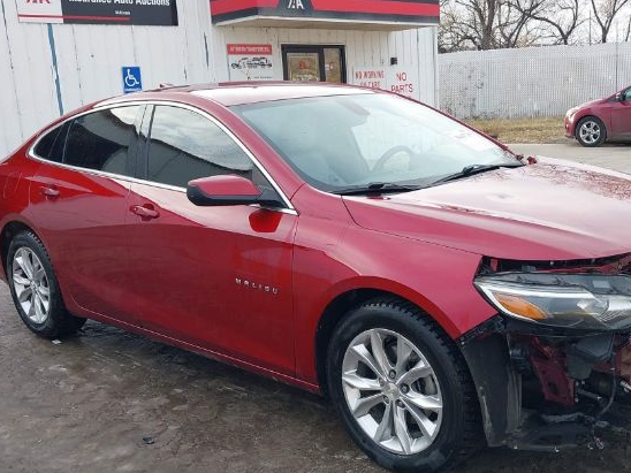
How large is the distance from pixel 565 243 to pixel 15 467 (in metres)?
2.59

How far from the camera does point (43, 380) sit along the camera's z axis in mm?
4653

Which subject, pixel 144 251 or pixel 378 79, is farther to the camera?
pixel 378 79

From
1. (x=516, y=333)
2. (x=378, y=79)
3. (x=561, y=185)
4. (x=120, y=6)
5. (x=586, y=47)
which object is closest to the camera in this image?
(x=516, y=333)

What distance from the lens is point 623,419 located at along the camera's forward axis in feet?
9.83

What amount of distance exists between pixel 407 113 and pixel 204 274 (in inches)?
59.5

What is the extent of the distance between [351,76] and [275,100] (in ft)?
36.9

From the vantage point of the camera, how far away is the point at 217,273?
150 inches

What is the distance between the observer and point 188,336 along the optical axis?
4.11 metres

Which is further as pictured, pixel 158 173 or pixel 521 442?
pixel 158 173

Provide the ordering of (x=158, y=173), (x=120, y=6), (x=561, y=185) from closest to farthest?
(x=561, y=185)
(x=158, y=173)
(x=120, y=6)

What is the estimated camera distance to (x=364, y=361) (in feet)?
10.7

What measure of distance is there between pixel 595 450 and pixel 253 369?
63.7 inches

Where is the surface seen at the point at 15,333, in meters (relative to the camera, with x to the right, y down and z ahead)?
(-2.09, 0.68, 5.61)

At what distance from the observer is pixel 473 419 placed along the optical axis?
297 cm

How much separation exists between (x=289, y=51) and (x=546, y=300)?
1200 centimetres

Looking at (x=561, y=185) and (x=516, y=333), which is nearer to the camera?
(x=516, y=333)

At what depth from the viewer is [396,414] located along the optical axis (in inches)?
127

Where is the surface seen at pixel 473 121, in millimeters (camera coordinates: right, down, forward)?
(5291, -3842, 26159)

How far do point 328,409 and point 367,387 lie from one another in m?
0.76

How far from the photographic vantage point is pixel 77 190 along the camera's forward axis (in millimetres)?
4767

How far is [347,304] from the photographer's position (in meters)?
3.34

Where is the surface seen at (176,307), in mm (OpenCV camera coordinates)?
(-716, 371, 4122)
